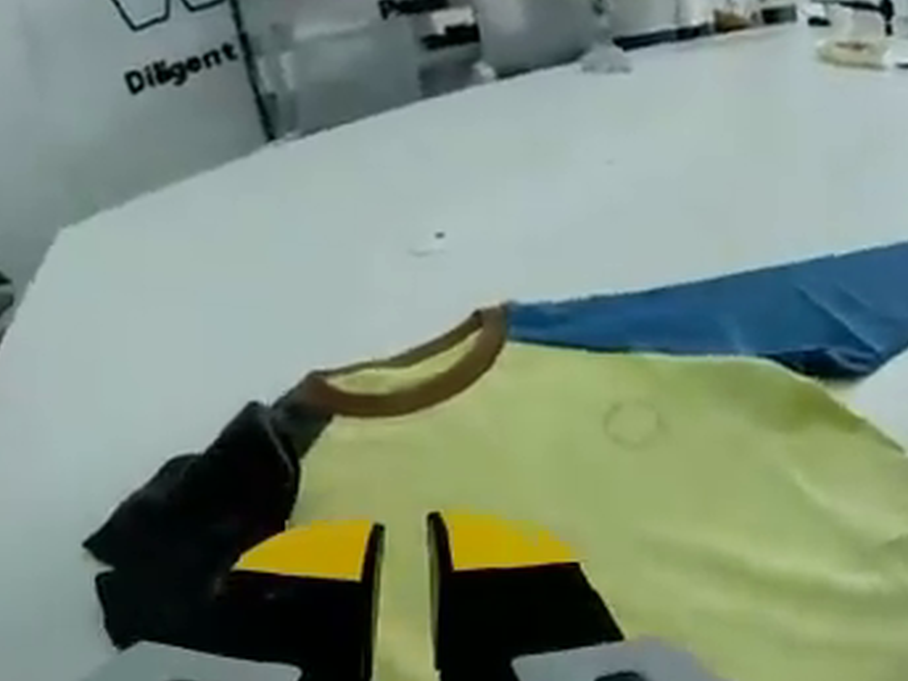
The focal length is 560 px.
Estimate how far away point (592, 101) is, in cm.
85.6
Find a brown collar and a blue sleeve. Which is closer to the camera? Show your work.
Brown collar: pixel (484, 331), depth: about 36.4 cm
Blue sleeve: pixel (830, 318), depth: about 27.9 cm
Depths: 27.9 < 36.4
Closer: blue sleeve
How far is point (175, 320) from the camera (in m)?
0.49
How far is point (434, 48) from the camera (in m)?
2.39
